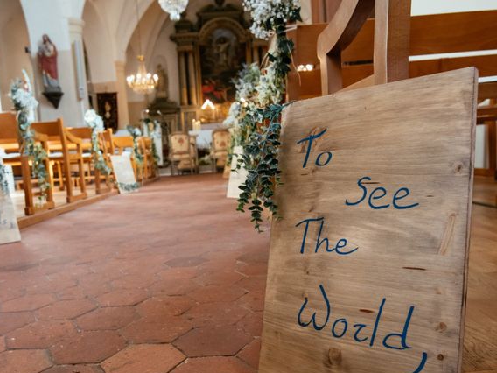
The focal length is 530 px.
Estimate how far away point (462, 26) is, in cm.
270.8
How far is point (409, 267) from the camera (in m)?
1.776
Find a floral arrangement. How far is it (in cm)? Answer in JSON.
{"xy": [26, 133], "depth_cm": 417.3}
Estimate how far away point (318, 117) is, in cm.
190.5
